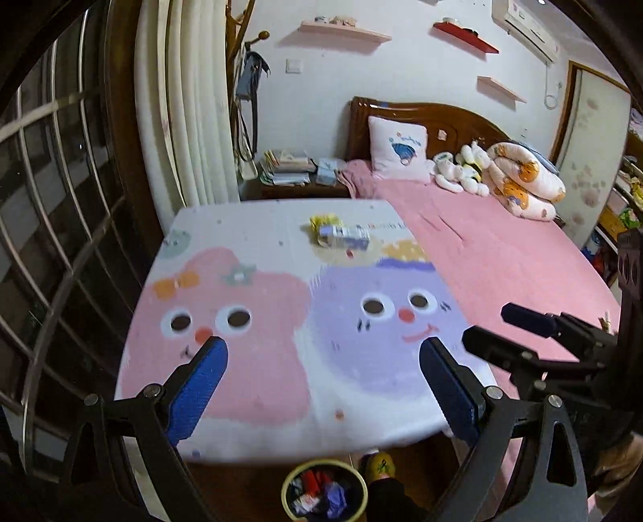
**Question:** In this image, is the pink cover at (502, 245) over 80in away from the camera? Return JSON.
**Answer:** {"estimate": false}

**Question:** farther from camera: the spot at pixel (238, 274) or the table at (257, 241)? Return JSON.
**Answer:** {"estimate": "table at (257, 241)"}

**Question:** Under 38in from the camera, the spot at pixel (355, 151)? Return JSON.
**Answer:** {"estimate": false}

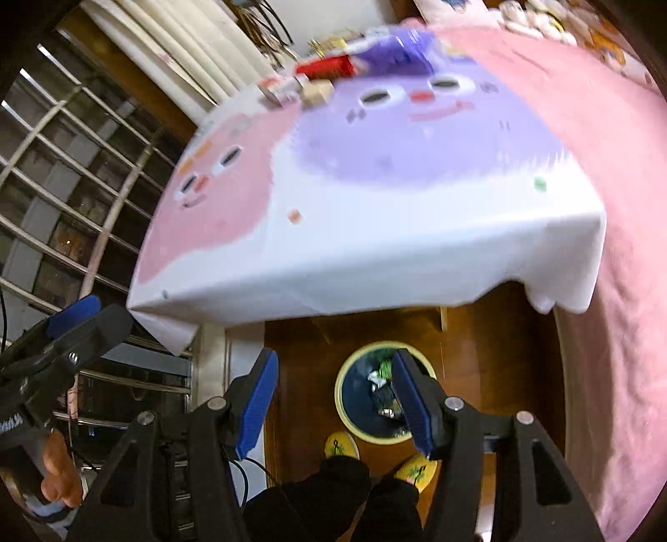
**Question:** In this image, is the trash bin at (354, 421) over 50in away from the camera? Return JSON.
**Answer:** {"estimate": false}

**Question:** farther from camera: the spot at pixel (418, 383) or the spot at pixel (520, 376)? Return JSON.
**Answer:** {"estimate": "spot at pixel (520, 376)"}

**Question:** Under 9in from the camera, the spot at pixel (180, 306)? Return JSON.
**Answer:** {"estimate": false}

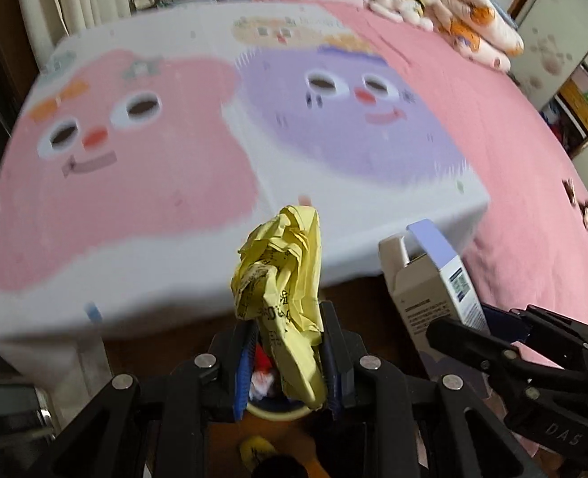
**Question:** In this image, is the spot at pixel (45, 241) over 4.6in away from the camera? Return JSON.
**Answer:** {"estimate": true}

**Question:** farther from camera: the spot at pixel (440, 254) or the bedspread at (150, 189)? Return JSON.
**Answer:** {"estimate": "bedspread at (150, 189)"}

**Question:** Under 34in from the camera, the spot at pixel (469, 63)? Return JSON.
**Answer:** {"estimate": false}

